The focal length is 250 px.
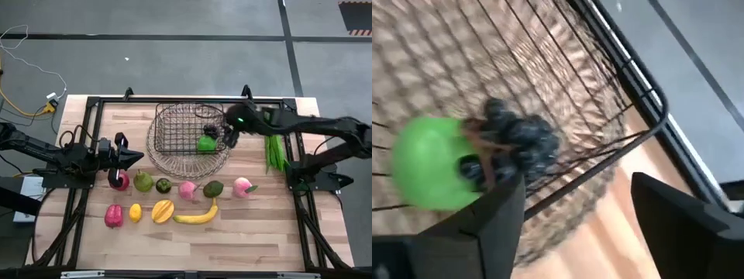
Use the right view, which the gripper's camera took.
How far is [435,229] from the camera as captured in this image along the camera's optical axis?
6.1 cm

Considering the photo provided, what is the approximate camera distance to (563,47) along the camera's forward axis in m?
0.325

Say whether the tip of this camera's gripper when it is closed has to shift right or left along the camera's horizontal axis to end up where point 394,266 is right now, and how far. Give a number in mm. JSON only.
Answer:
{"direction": "left", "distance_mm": 34}

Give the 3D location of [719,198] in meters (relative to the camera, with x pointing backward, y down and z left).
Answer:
(-0.312, 0.074, -0.203)

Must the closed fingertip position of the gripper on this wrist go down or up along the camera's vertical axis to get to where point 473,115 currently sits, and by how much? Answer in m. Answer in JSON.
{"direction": "up", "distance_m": 0.044}

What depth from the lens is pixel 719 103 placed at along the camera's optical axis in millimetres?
1513

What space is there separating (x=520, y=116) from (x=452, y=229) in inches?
9.05

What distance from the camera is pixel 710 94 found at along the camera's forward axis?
1.515 m

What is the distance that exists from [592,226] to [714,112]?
1.527 meters

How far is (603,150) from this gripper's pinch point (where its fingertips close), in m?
0.194

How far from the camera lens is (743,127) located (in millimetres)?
1492

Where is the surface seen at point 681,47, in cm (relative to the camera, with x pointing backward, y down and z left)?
(-157.0, -58.6, -78.2)

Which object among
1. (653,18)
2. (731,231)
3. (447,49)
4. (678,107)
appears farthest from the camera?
(653,18)

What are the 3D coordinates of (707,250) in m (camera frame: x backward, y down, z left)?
(-0.060, 0.027, -0.036)

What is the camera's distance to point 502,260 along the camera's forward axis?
7.4 centimetres

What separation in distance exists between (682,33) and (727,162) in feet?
2.778

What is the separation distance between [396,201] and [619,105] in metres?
0.262

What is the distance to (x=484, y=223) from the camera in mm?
63

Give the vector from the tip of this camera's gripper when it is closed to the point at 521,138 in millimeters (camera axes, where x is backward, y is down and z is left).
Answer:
(-106, -19, 42)

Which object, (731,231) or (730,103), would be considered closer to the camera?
(731,231)

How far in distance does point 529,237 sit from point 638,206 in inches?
7.13

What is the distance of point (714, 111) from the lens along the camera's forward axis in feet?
4.878

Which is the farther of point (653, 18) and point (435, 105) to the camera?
point (653, 18)

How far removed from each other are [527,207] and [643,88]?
0.687ft

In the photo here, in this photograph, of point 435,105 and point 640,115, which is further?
point 640,115

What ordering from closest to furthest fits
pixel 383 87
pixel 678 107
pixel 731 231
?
pixel 731 231
pixel 383 87
pixel 678 107

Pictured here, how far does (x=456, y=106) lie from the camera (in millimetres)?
268
